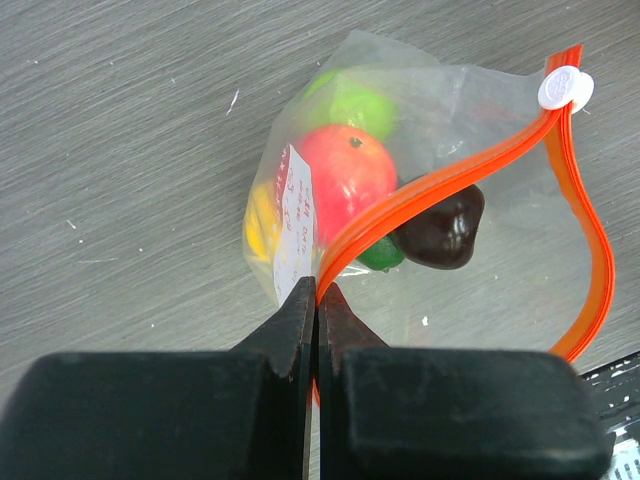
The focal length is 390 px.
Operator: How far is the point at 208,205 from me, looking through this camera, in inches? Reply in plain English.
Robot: Relative to the camera, the point at 208,205 sits at a depth of 14 in.
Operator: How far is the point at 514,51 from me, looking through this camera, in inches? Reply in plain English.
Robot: Relative to the camera, the point at 514,51 sits at a depth of 14 in.
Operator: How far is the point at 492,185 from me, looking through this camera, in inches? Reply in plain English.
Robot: Relative to the camera, the point at 492,185 sits at a depth of 14 in.
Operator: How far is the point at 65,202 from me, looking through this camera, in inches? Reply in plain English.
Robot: Relative to the camera, the point at 65,202 sits at a depth of 14 in.
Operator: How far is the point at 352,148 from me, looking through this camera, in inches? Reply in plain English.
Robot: Relative to the camera, the point at 352,148 sits at a depth of 9 in.
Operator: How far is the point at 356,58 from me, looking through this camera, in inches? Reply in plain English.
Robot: Relative to the camera, the point at 356,58 sits at a depth of 14 in.
